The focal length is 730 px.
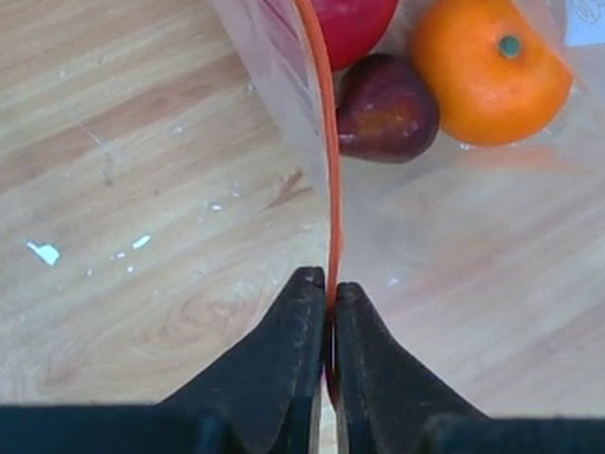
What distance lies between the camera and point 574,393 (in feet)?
1.31

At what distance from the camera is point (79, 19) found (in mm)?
328

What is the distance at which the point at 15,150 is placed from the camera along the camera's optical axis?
326 millimetres

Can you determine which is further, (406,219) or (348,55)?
(406,219)

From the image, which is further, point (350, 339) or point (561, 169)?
point (561, 169)

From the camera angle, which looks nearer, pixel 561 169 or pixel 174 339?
pixel 174 339

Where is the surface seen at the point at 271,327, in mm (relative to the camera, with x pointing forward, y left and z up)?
(112, 5, -15)

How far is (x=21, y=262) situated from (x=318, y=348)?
25.1cm

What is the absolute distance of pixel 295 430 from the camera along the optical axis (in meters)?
0.08

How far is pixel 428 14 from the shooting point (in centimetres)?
33.6

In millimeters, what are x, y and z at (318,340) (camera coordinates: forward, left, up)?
(114, -3, -18)

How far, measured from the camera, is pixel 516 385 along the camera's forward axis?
1.286 ft

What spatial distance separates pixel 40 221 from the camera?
33.0cm

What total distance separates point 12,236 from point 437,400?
0.28 metres

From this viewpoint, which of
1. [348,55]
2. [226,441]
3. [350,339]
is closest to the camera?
[226,441]

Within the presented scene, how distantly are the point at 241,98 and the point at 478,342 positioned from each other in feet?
0.58

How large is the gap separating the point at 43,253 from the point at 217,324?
8.5 centimetres

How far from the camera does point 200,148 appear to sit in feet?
1.13

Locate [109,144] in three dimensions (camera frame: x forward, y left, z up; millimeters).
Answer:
(335, 88, 38)

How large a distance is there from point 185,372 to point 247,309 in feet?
0.14

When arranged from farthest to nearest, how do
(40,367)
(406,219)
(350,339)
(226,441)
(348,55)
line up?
(406,219)
(40,367)
(348,55)
(350,339)
(226,441)

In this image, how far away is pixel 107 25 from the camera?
331mm

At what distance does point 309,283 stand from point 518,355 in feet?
0.94
